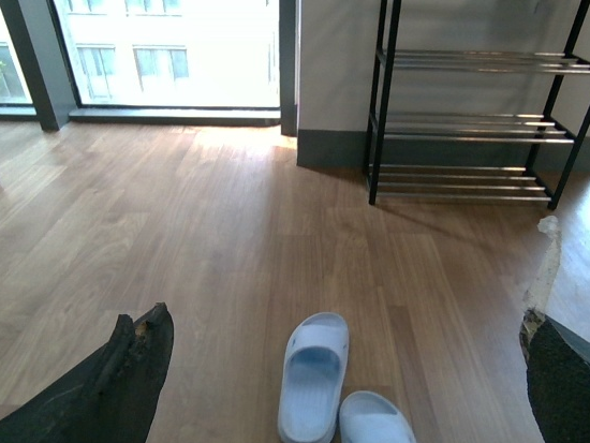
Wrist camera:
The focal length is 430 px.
Seen from the camera, the slides at (312, 380) lie at a depth of 0.636 metres.
Seen from the camera, pixel (502, 325) lies at a depth of 0.748 metres.
Seen from the camera, pixel (97, 137) lies at a depth of 1.508 metres.
Seen from the camera, pixel (93, 362) lies at a depth of 0.077 metres.
Seen from the camera, pixel (359, 432) lies at a depth of 0.542 metres.
Seen from the camera, pixel (395, 419) lies at a depth of 0.559 metres.
The scene depth at pixel (64, 100) is 1.616 metres.
Looking through the camera, pixel (471, 352) is about 0.702 metres away.
